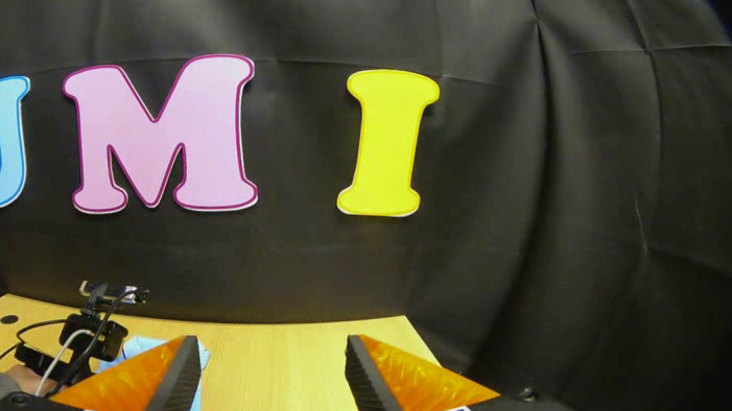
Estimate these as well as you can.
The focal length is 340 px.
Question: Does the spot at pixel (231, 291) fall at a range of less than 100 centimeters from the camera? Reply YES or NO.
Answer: YES

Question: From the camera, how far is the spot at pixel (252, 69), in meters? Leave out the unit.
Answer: 0.487

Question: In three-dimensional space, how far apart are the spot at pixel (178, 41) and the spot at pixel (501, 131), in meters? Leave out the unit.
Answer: 0.664

